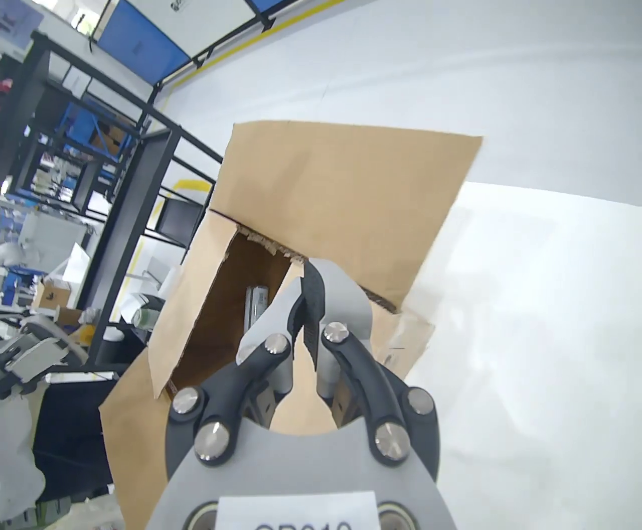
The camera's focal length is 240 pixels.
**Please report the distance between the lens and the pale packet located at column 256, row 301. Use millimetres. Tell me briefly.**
It's roughly 409 millimetres from the lens.

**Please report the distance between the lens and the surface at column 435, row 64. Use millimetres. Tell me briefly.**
It's roughly 1119 millimetres from the lens.

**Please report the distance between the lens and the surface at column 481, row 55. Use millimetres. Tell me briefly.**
It's roughly 1000 millimetres from the lens.

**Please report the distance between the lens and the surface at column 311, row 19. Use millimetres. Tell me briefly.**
It's roughly 1848 millimetres from the lens.

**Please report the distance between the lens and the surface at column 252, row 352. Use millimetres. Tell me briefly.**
It's roughly 82 millimetres from the lens.

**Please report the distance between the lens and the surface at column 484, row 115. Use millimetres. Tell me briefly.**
It's roughly 931 millimetres from the lens.

